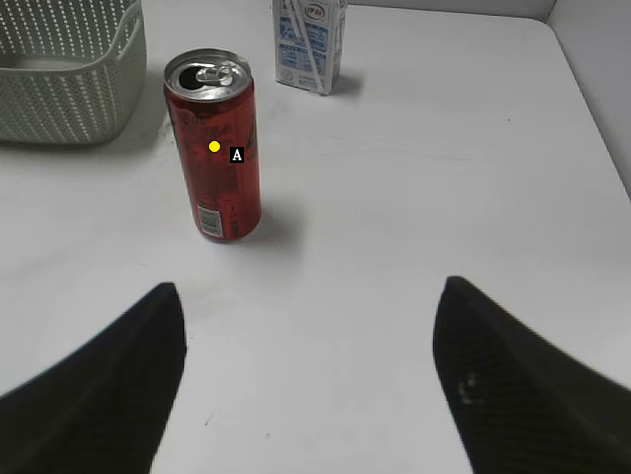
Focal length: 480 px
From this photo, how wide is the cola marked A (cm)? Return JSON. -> {"value_cm": 5.2}
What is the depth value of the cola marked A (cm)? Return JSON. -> {"value_cm": 30.4}
